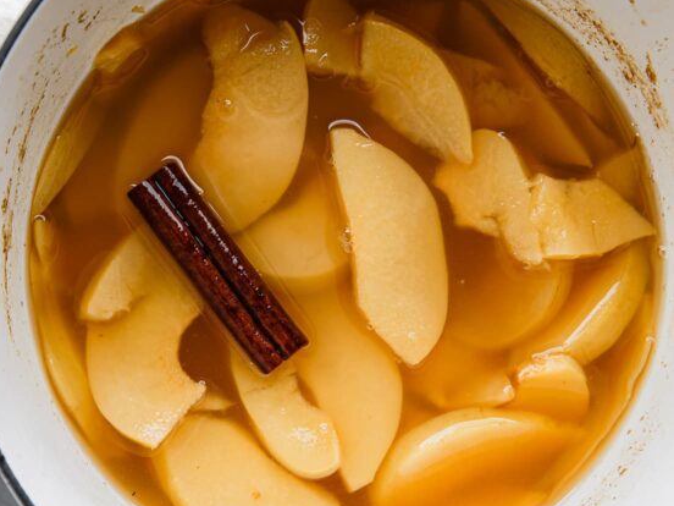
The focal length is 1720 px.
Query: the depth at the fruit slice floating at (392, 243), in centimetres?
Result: 60.7 centimetres.
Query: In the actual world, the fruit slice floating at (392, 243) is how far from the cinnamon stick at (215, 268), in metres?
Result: 0.063 metres.
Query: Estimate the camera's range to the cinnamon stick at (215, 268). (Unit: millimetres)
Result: 603 millimetres.
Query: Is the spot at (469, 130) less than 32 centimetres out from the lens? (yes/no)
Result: No.
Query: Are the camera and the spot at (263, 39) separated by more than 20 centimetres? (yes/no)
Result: Yes.
